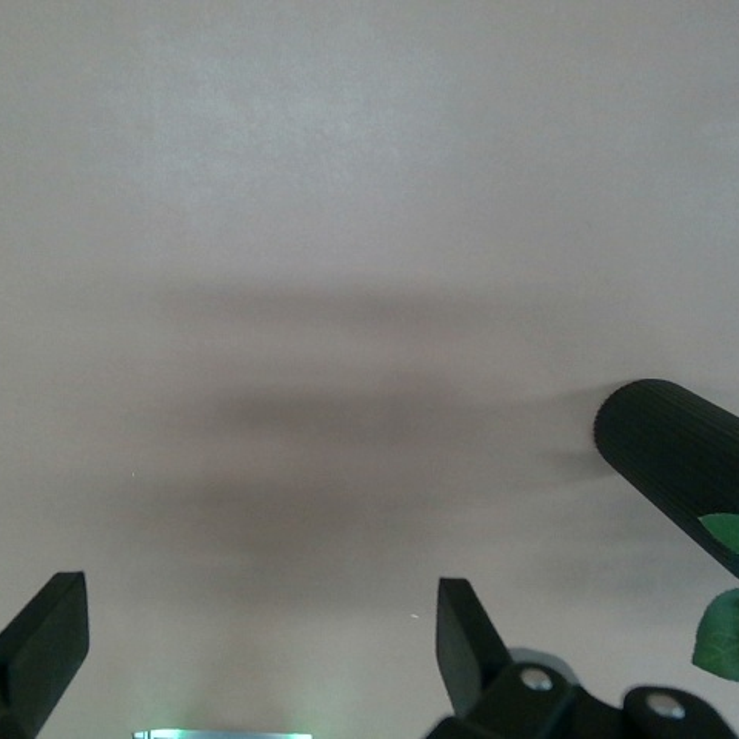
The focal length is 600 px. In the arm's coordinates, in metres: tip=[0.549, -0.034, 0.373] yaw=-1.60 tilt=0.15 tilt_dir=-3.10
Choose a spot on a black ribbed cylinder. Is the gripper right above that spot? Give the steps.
Black ribbed cylinder: pixel (698, 461)
Where the gripper would land: (285, 329)
Offset right in the image ≈ 0.297 m
Offset up in the image ≈ -0.073 m
Image right, in the arm's axes = (cos(yaw), sin(yaw)) = (cos(-1.60), sin(-1.60)) = (-0.029, -1.000)
Image up, in the arm's axes = (-sin(yaw), cos(yaw)) = (1.000, -0.029)
Move = offset right · image right + offset up · image up = 0.297 · (-0.029, -1.000) + (-0.073) · (1.000, -0.029) = (-0.082, -0.295) m
Goal = tip + move = (0.549, -0.034) + (-0.082, -0.295) = (0.467, -0.329) m
Length of the move = √((-0.082)² + (-0.295)²) = 0.306 m
Lined up (within 0.02 m)? 0.306 ≥ 0.02, so no
